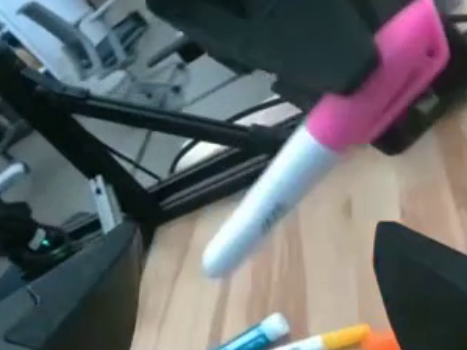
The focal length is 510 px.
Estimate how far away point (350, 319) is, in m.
0.388
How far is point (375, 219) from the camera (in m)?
0.444
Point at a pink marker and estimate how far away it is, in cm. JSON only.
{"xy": [349, 121], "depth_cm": 11.6}
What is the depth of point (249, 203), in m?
0.127
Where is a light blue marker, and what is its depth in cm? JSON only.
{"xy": [272, 328], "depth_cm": 41.1}
